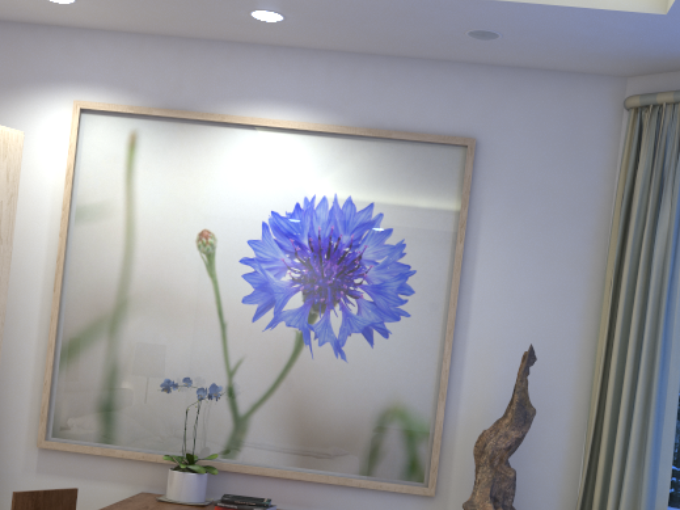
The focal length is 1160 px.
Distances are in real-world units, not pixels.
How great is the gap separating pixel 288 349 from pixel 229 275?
1.29ft

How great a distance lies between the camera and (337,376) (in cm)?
475

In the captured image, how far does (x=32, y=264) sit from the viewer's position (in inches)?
194

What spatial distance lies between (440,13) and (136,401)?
1985mm

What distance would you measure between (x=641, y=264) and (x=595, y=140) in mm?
584

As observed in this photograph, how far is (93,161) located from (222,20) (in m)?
0.83

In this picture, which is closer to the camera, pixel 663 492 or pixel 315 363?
pixel 663 492

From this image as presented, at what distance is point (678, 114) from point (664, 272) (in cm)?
60

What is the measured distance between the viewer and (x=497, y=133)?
189 inches

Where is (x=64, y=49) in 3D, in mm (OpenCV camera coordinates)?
(-1155, -856, 5005)

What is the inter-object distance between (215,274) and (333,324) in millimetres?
534

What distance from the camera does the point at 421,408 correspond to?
4.71 m

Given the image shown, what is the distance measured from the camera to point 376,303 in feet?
15.6

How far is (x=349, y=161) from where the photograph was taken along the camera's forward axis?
4.83m

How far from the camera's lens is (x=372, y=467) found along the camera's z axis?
470 centimetres

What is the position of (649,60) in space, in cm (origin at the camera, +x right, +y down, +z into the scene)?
(117, -73, 450)

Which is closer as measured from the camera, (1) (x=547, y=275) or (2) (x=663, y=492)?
(2) (x=663, y=492)

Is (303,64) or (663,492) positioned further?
(303,64)

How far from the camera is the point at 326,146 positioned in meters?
4.85

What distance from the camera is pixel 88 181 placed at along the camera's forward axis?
4.93 meters

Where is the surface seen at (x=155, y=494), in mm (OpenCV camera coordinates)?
(-767, 992, 4739)
